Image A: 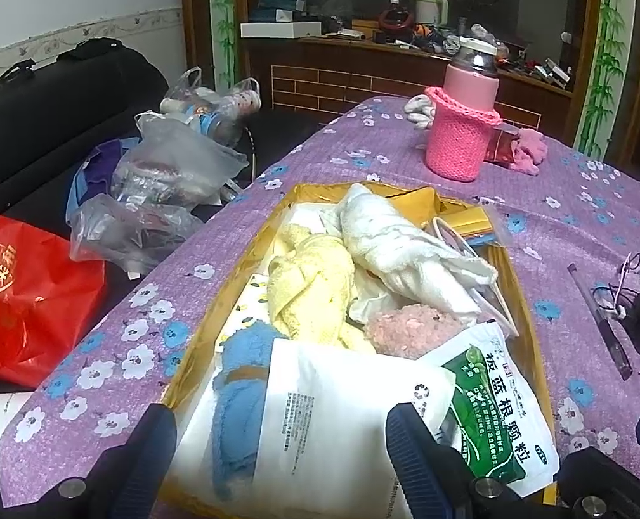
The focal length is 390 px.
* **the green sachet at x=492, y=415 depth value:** 14.3 cm
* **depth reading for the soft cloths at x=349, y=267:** 22.5 cm
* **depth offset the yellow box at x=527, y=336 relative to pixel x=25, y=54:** -64.9 cm
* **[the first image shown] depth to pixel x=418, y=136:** 59.3 cm
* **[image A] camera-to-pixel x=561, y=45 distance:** 107.0 cm
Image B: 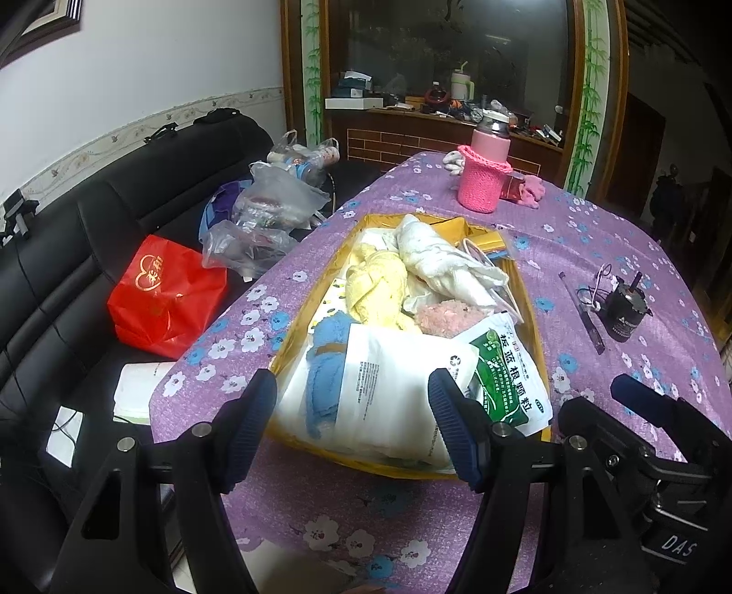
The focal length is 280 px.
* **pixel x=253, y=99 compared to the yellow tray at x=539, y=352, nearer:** The yellow tray at x=539, y=352
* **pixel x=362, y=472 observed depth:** 15.9 cm
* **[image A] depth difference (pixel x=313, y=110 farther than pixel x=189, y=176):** 43.6 cm
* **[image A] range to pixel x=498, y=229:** 30.1 cm
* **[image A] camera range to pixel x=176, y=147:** 86.4 cm
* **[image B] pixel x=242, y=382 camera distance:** 20.9 cm
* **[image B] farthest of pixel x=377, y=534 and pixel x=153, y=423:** Pixel x=153, y=423
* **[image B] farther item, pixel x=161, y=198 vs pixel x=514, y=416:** Pixel x=161, y=198
